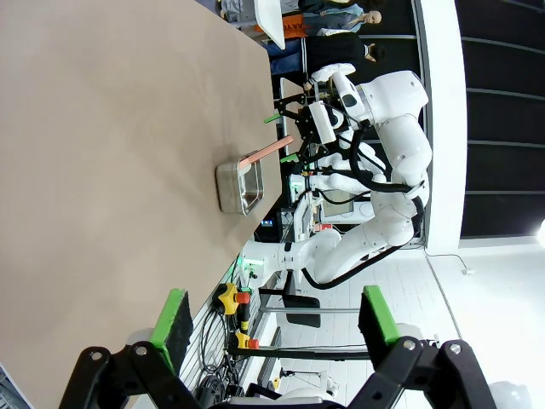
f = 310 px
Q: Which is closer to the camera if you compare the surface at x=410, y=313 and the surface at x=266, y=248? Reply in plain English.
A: For the surface at x=410, y=313 versus the surface at x=266, y=248, closer to the camera is the surface at x=266, y=248.
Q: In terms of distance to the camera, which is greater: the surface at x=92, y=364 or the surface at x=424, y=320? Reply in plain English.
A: Of the surface at x=92, y=364 and the surface at x=424, y=320, the one sitting further away is the surface at x=424, y=320.
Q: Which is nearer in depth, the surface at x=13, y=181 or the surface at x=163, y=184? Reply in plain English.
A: Of the two, the surface at x=13, y=181 and the surface at x=163, y=184, the one nearest the camera is the surface at x=13, y=181.
